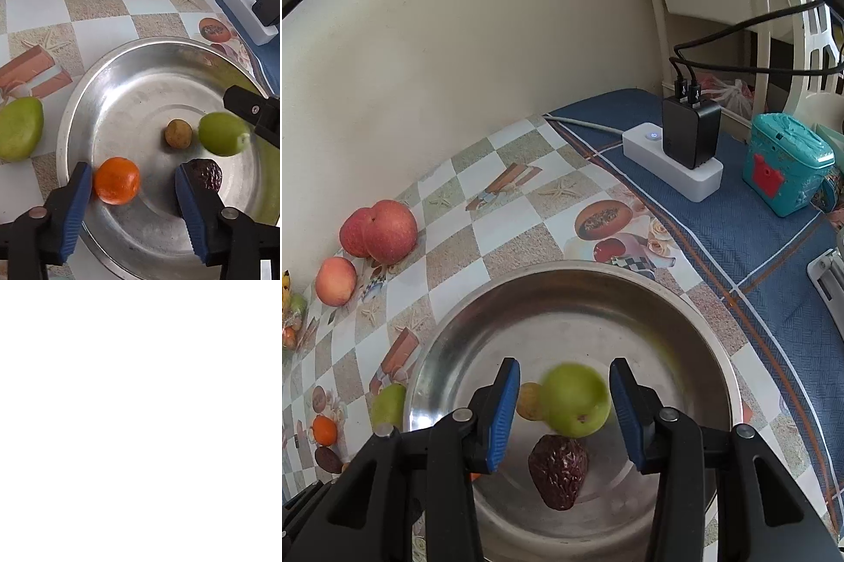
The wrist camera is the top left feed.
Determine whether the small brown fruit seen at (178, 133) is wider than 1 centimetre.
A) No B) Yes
B)
